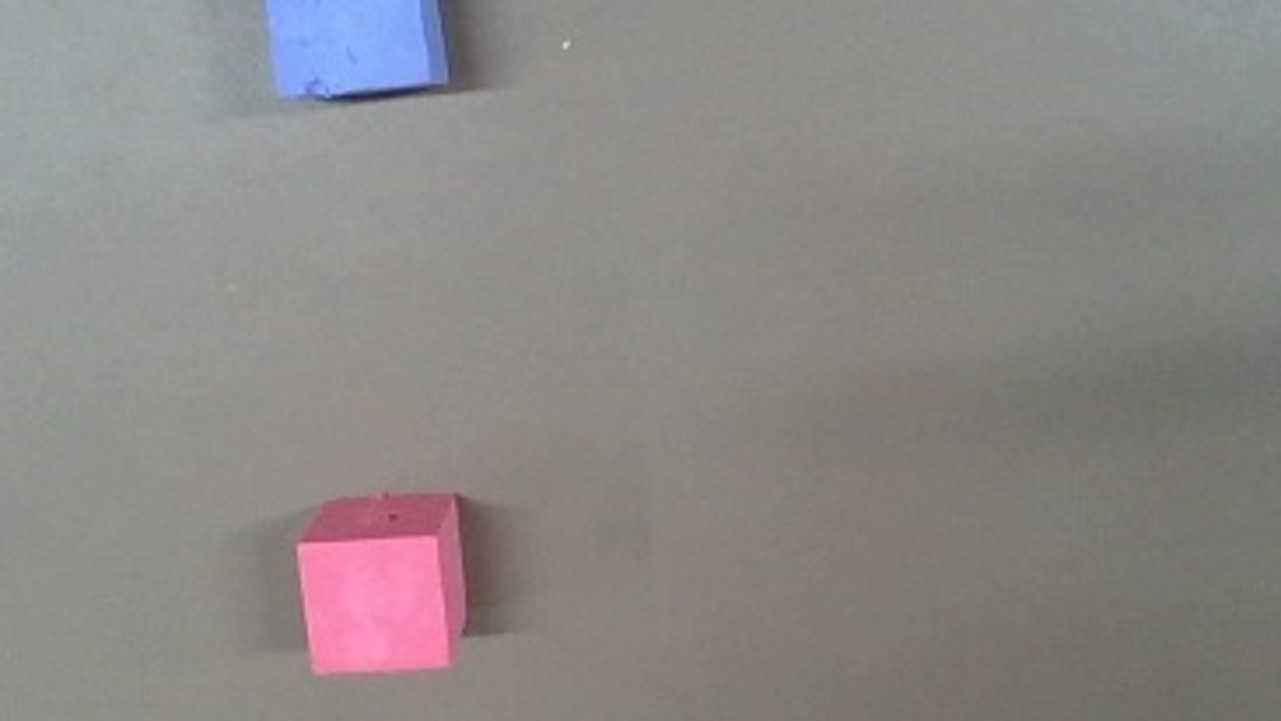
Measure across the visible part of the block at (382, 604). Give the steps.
Real span ≈ 7.5 cm
Edges: (377, 499), (386, 670)
Span in the image = √((386 − 377)² + (670 − 499)²) = 171 px
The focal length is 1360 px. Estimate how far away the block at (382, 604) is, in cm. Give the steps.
Depth = focal length × real span ÷ span in the image = 1360 × 7.5 ÷ 171 = 59.6 cm
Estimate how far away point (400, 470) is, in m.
0.62
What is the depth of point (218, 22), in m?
0.59
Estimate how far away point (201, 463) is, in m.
0.62
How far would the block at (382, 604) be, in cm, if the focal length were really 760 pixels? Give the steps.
Depth = focal length × real span ÷ span in the image = 760 × 7.5 ÷ 171 = 33.3 cm
